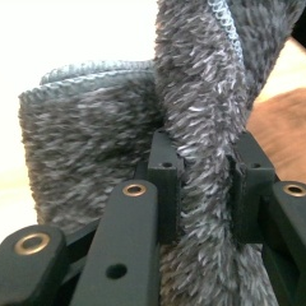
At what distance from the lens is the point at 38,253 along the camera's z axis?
60 millimetres

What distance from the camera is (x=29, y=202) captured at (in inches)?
9.15

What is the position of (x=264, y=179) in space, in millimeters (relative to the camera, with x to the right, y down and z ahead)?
(33, 8, 79)

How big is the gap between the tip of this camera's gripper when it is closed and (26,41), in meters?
0.320

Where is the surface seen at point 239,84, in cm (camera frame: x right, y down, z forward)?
(3.1, -2.4, 9.6)

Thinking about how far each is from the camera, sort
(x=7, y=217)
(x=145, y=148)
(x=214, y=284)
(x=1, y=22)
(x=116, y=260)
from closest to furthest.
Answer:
(x=116, y=260) → (x=214, y=284) → (x=145, y=148) → (x=7, y=217) → (x=1, y=22)

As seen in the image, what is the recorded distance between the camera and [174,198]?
0.083 m

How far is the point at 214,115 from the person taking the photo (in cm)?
9.2

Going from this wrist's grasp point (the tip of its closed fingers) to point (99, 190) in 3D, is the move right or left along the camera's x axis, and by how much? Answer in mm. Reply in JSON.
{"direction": "left", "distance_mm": 38}

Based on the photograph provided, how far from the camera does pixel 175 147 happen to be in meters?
0.094

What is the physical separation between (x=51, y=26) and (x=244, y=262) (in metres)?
0.389

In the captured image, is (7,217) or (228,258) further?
(7,217)

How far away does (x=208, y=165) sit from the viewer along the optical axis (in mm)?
88

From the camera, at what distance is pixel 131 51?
381mm

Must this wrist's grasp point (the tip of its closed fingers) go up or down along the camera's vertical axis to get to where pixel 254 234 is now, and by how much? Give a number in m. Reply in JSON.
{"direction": "down", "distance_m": 0.030}

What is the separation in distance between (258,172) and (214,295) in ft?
0.129

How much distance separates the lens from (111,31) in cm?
39.9

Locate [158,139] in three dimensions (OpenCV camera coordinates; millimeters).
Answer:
(2, -5, 99)

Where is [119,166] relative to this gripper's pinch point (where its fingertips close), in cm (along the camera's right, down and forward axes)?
(-3.0, 1.0, 1.1)

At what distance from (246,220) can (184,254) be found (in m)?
0.022

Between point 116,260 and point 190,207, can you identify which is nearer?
point 116,260

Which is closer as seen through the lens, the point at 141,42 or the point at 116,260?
the point at 116,260

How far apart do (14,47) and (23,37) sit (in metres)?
0.023

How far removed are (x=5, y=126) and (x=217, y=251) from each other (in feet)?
0.816

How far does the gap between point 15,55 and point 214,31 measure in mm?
300

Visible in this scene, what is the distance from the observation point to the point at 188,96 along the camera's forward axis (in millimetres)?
95

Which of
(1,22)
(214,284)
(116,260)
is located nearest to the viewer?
(116,260)
